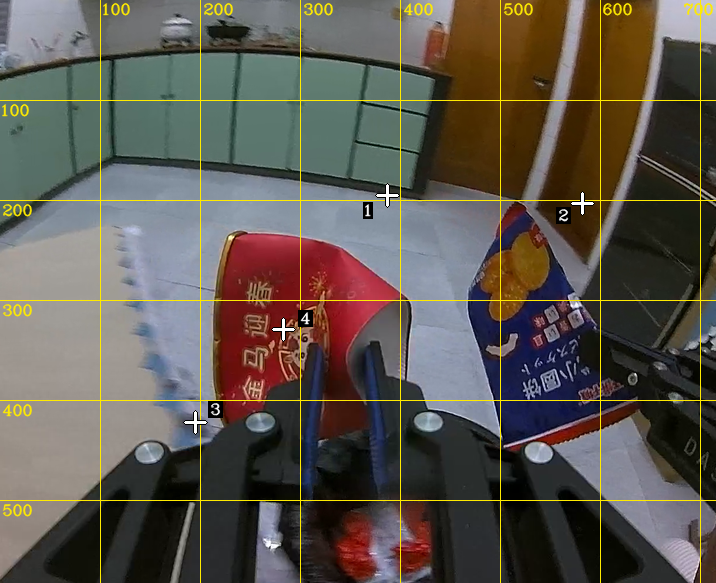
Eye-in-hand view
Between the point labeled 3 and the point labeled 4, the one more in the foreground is the point labeled 4.
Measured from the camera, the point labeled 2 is 2.23 m away.
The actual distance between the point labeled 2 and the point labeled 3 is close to 2.76 m.
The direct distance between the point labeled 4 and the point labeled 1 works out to 2.12 m.
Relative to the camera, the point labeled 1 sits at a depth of 2.17 m.
